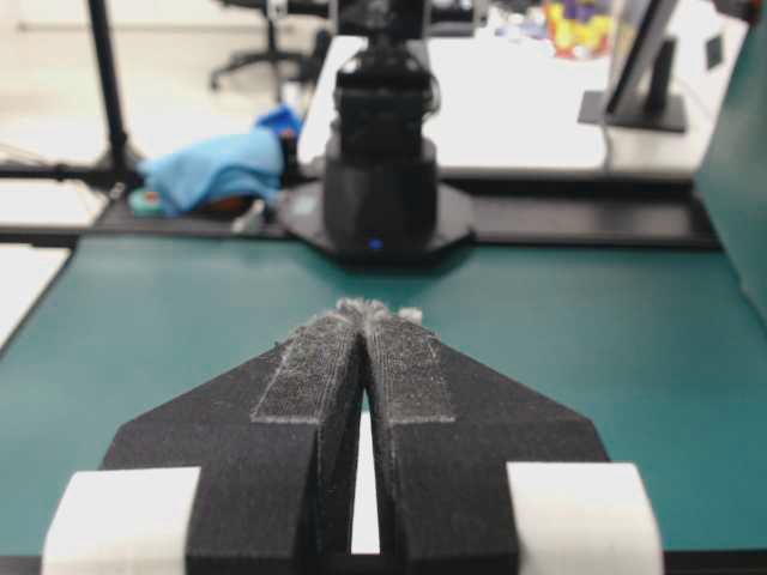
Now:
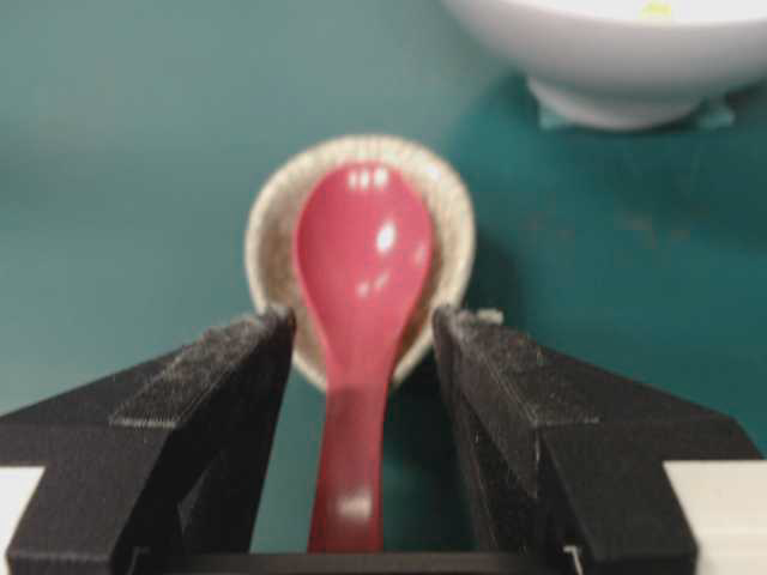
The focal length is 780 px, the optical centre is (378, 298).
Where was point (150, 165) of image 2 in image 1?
out of view
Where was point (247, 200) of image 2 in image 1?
out of view
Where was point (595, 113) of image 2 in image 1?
out of view
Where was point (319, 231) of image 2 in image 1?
out of view
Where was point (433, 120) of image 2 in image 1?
out of view
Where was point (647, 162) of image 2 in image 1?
out of view
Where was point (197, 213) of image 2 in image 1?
out of view
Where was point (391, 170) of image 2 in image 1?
out of view
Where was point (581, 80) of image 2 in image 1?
out of view
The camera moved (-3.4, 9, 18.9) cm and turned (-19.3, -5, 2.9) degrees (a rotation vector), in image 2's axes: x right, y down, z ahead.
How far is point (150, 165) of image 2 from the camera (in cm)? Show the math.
In image 1: out of view, so can't triangulate
Depth by eye ≈ 27.4 cm
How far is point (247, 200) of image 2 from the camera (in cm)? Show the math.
In image 1: out of view, so can't triangulate
Depth by eye ≈ 25.9 cm
